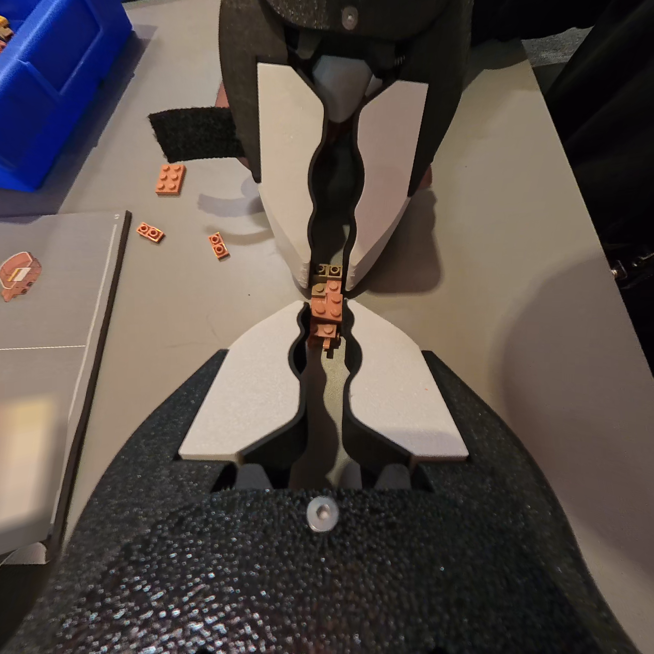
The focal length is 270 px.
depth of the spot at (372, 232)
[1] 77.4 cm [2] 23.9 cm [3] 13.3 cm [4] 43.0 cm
[3] 13.3 cm
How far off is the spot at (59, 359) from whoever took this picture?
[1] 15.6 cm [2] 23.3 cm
[1] 15.6 cm
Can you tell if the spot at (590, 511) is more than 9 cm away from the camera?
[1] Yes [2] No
[1] Yes
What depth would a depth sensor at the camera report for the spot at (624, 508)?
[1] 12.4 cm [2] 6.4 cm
[1] 12.4 cm
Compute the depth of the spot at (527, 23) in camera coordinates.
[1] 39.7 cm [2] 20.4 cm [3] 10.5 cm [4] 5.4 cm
[2] 20.4 cm
